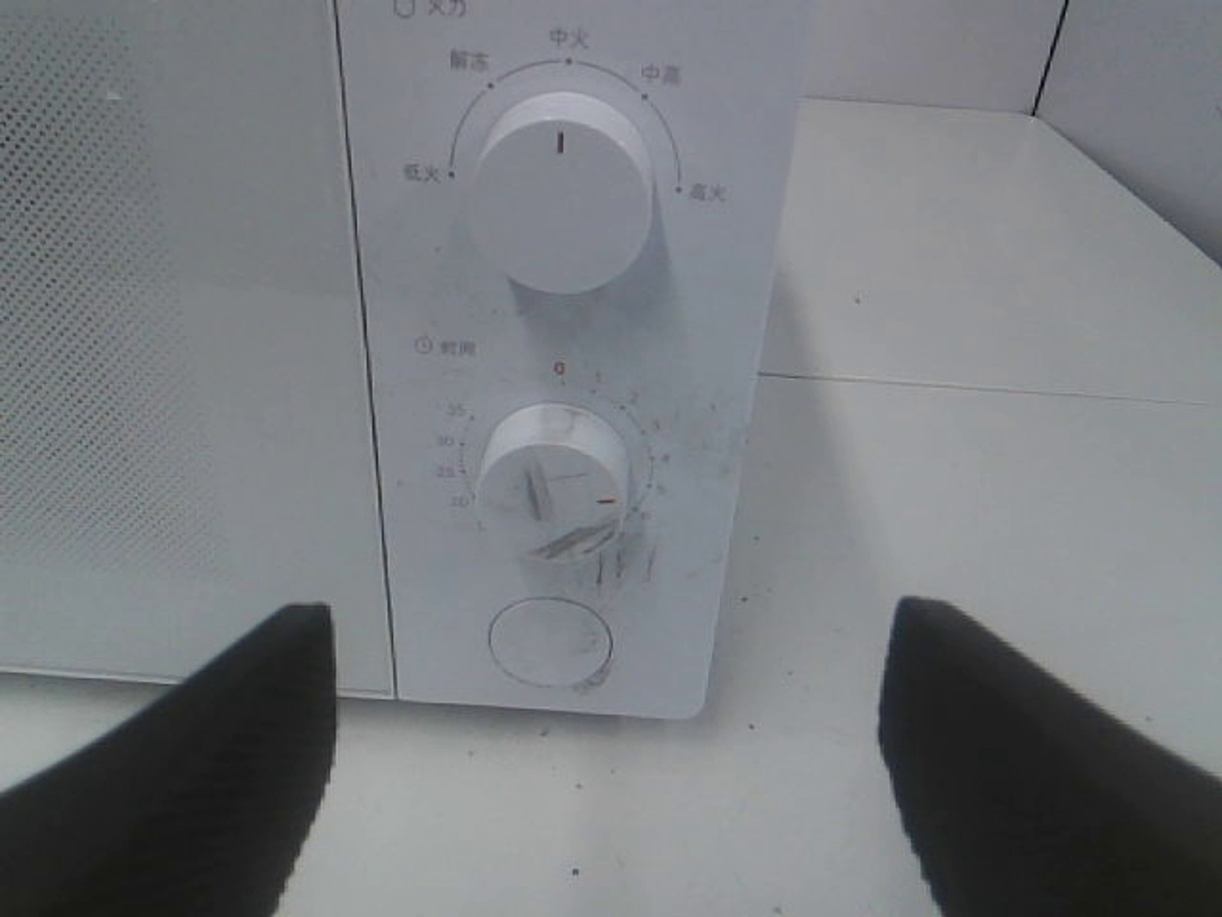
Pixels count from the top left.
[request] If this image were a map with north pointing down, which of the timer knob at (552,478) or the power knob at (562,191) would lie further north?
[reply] The timer knob
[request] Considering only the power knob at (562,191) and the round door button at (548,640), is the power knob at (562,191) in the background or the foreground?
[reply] The foreground
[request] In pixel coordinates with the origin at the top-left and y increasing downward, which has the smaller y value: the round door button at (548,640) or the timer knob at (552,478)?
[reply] The timer knob
